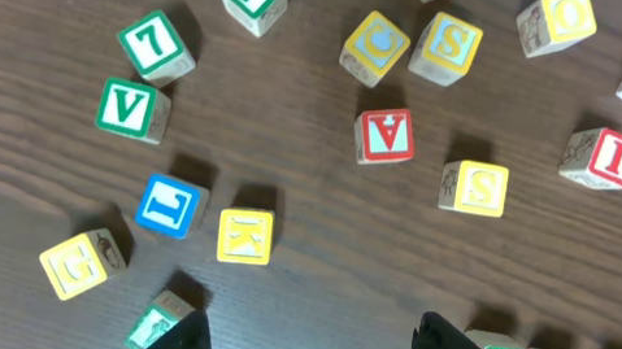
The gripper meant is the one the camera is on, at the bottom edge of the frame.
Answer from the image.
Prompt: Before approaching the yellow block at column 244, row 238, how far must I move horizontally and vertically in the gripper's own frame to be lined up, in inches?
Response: 1.5 in left; 2.4 in down

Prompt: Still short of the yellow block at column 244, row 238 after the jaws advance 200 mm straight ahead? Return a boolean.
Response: False

